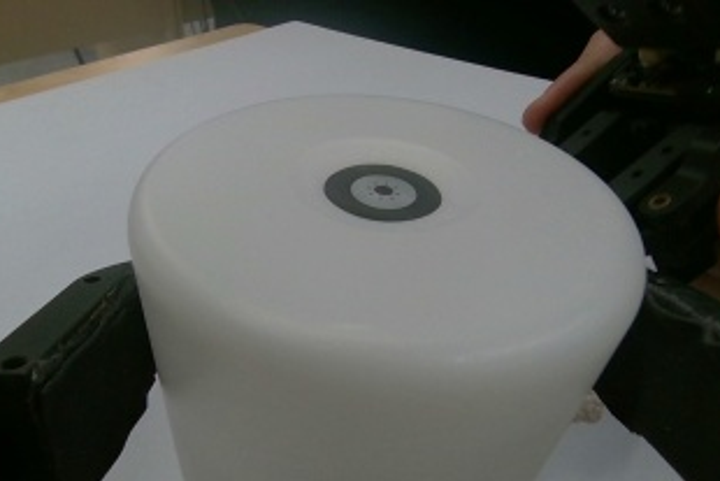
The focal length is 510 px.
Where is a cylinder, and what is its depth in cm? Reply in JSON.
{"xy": [384, 338], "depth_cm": 5.5}
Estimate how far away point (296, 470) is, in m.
0.067
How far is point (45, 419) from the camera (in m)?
0.067
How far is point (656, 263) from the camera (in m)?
0.149
